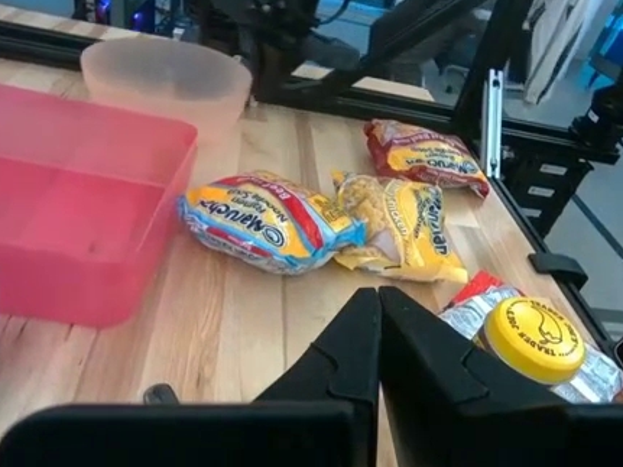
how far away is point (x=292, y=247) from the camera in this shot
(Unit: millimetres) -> 359 millimetres
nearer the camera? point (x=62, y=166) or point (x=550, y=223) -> point (x=62, y=166)
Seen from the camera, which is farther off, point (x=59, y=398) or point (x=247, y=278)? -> point (x=247, y=278)
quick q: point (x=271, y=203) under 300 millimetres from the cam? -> no
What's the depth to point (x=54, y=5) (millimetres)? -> 3125 millimetres
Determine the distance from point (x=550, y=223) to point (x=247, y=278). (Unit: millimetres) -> 618 millimetres
